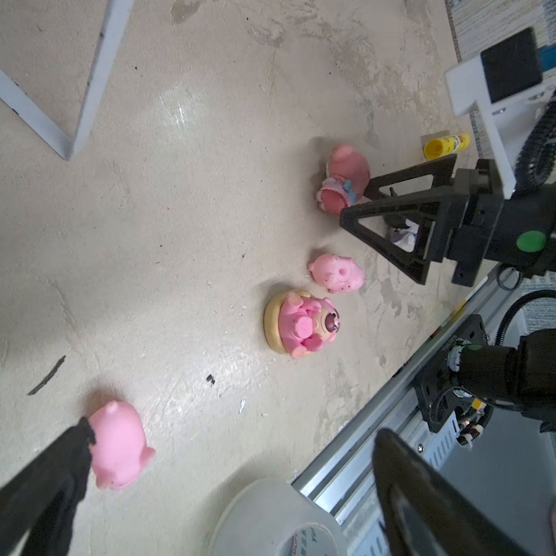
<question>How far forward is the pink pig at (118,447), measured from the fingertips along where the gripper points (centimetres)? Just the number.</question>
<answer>5.2</answer>
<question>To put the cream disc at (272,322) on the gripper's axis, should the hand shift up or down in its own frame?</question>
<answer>down</answer>
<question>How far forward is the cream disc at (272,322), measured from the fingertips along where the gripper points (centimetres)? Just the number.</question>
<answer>14.7</answer>
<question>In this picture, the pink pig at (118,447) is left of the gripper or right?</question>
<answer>left</answer>
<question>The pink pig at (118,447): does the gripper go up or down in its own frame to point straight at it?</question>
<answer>down</answer>
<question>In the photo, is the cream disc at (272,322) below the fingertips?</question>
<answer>no</answer>
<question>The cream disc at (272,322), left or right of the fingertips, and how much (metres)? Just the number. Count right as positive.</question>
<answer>0.035</answer>
